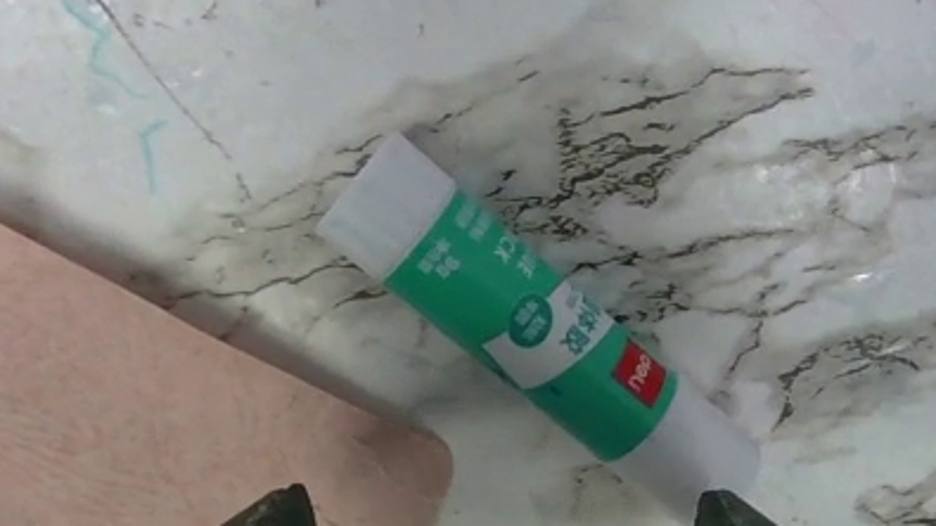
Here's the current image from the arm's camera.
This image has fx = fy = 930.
The green glue stick at column 404, row 223 is how far from the camera in centimeters? Leave out the unit.

13.8

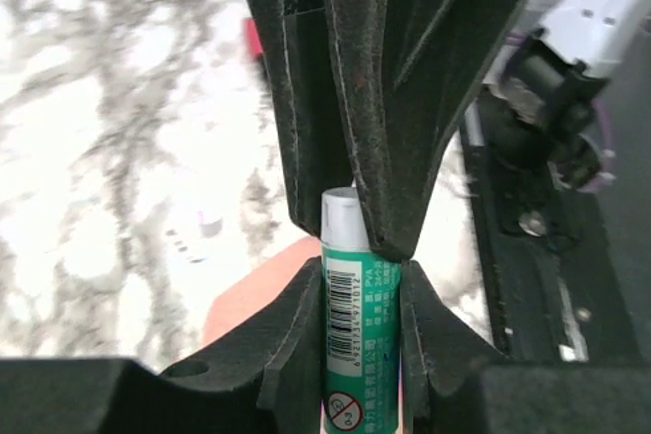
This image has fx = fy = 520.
The small white cap at column 344, row 232 is how far from the camera in centimeters? Leave out the unit.

11.9

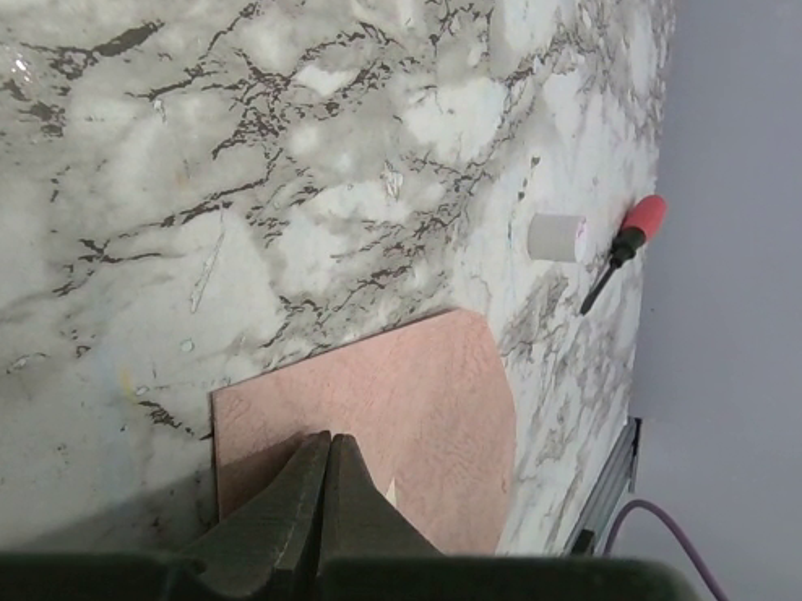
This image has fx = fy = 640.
The small white cylinder at column 557, row 237 is how far from the camera in centimeters? Leave out the unit.

26.9

